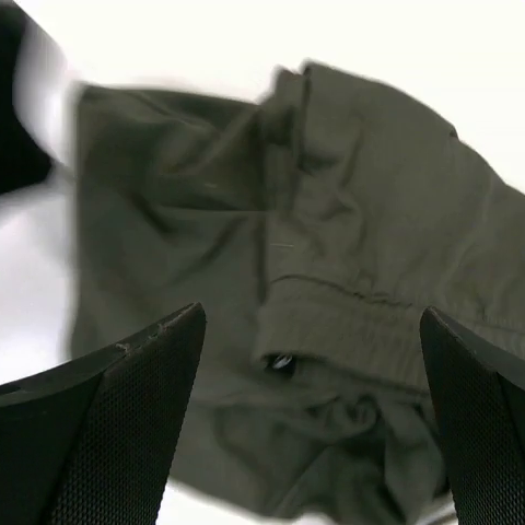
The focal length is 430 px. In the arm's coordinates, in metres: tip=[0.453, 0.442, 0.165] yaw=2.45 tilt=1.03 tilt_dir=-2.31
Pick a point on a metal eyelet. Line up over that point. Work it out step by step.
Metal eyelet: pixel (282, 364)
Going straight down, the gripper lands at: (307, 319)
Offset right in the picture ~ -0.014 m
Offset up in the picture ~ -0.025 m
Picture right, in the arm's axes = (cos(yaw), sin(yaw)) = (cos(2.45), sin(2.45)) = (-0.770, 0.638)
Picture up, in the arm's axes = (-sin(yaw), cos(yaw)) = (-0.638, -0.770)
Move = offset right * picture right + offset up * picture up = -0.014 * (-0.770, 0.638) + (-0.025) * (-0.638, -0.770) = (0.027, 0.010) m
New position = tip + move = (0.453, 0.442) + (0.027, 0.010) = (0.480, 0.452) m
Length of the move = sqrt(0.027**2 + 0.010**2) = 0.029 m
Already lined up (within 0.02 m)? 0.029 >= 0.02, so no
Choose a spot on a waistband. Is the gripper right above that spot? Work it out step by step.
Waistband: pixel (406, 339)
Going straight down, the gripper lands at: (307, 319)
Offset right in the picture ~ 0.054 m
Offset up in the picture ~ -0.010 m
Picture right, in the arm's axes = (cos(yaw), sin(yaw)) = (cos(2.45), sin(2.45)) = (-0.770, 0.638)
Picture up, in the arm's axes = (-sin(yaw), cos(yaw)) = (-0.638, -0.770)
Move = offset right * picture right + offset up * picture up = 0.054 * (-0.770, 0.638) + (-0.010) * (-0.638, -0.770) = (-0.035, 0.042) m
New position = tip + move = (0.453, 0.442) + (-0.035, 0.042) = (0.418, 0.484) m
Length of the move = sqrt((-0.035)**2 + 0.042**2) = 0.055 m
Lined up (within 0.02 m)? 0.055 >= 0.02, so no
